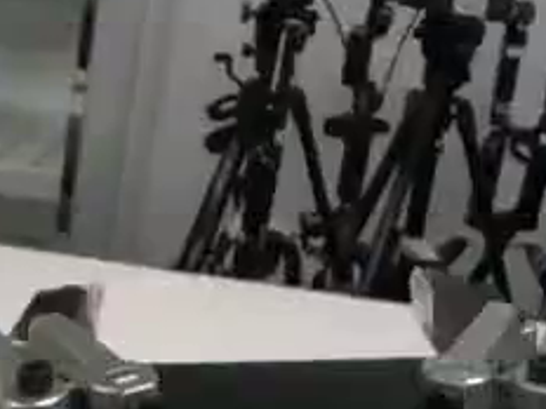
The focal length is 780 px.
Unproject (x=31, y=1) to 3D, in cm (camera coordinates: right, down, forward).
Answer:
(-42.8, -36.0, 134.0)

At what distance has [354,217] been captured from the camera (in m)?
1.215

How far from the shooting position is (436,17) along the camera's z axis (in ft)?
3.891

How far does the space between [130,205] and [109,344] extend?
3.588ft

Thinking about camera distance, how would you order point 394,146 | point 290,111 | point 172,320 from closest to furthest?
1. point 172,320
2. point 290,111
3. point 394,146

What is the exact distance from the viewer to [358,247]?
1216mm

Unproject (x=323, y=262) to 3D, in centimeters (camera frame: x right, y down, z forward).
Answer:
(7.7, 8.6, 122.5)

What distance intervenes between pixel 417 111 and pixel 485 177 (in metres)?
0.192

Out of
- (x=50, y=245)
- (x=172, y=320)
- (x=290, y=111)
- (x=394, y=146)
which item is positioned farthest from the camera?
(x=50, y=245)

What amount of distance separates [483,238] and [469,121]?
8.56 inches

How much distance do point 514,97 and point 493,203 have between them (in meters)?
0.254

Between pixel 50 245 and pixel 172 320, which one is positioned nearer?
pixel 172 320

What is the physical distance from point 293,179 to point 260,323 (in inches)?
33.12

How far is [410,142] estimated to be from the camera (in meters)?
1.212

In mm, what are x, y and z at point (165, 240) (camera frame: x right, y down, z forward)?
(-219, 71, 1594)

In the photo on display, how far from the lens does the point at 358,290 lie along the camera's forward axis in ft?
3.955

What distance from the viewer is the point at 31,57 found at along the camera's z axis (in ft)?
4.481

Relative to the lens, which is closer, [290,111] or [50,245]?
[290,111]

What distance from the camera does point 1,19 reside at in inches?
53.02

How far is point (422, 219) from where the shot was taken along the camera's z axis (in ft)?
4.222

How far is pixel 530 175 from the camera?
135.7 cm

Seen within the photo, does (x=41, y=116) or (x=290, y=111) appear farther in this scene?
(x=41, y=116)

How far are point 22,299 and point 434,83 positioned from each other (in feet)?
2.774
